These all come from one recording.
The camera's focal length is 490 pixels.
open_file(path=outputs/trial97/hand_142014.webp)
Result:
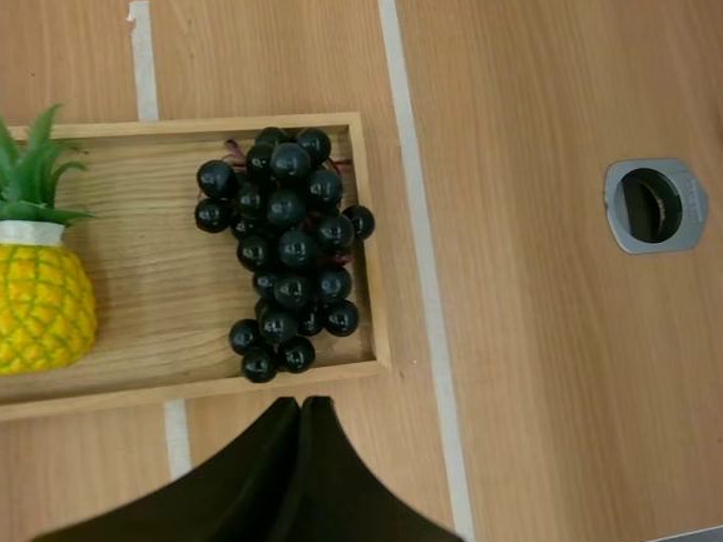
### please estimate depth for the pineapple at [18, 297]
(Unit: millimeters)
221

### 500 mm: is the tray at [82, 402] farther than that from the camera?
no

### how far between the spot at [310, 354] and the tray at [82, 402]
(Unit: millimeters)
127

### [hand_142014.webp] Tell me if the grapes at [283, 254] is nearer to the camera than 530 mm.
yes

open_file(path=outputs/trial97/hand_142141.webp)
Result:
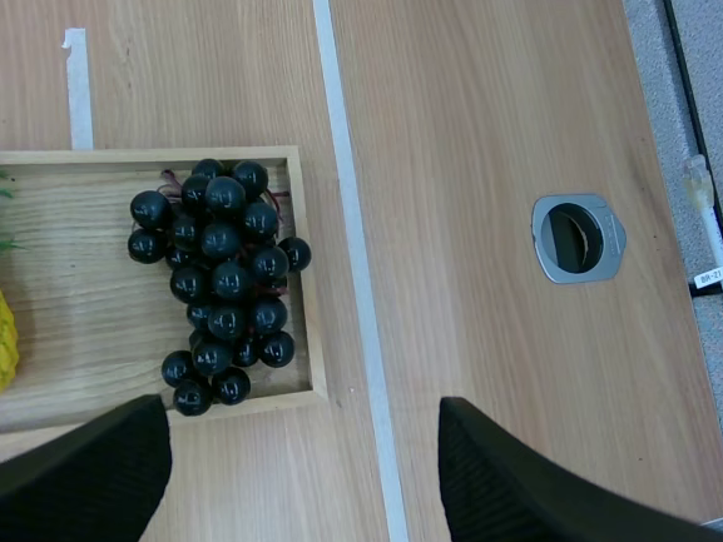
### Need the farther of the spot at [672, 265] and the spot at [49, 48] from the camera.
spot at [672, 265]

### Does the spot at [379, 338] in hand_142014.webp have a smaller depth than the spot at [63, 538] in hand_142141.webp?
no

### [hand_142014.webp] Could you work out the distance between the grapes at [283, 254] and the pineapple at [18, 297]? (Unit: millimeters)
124

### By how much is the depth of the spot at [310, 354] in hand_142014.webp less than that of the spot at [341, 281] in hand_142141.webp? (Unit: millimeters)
58

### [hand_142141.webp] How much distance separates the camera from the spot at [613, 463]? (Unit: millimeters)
350

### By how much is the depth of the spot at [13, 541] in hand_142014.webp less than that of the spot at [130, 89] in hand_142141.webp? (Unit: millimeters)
50

